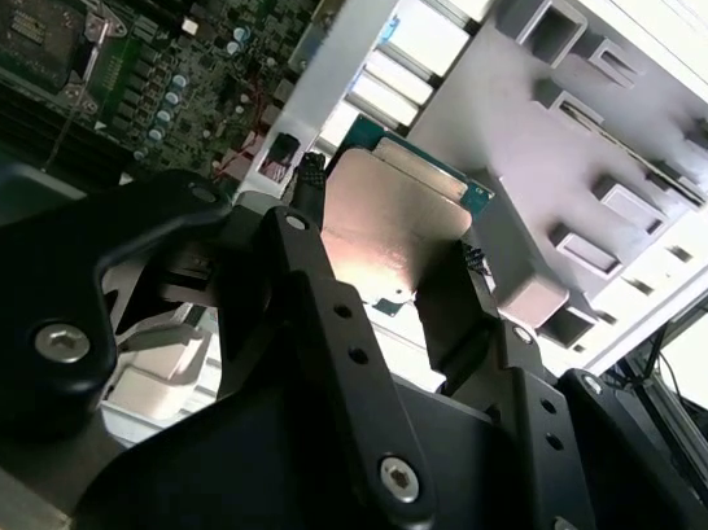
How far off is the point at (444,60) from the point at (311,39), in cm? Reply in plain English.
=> It comes to 15.5 cm.
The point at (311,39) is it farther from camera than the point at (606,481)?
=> Yep
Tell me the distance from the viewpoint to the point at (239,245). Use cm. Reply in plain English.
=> Depth: 10.4 cm.
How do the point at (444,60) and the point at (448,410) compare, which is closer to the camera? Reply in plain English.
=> That's the point at (448,410).
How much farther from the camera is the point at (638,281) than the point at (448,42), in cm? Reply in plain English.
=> Around 10.8 cm deeper.
